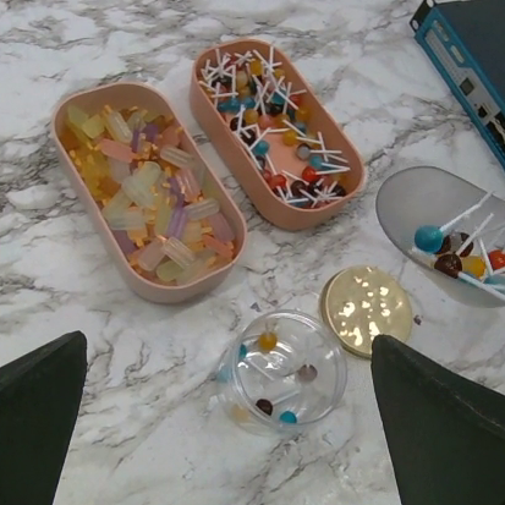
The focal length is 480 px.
1. left or right for the gold lid
A. right
B. left
A
2. Distance the end effector must still advance to draw level with the gold lid?
A. 17.5 centimetres
B. 10.4 centimetres
A
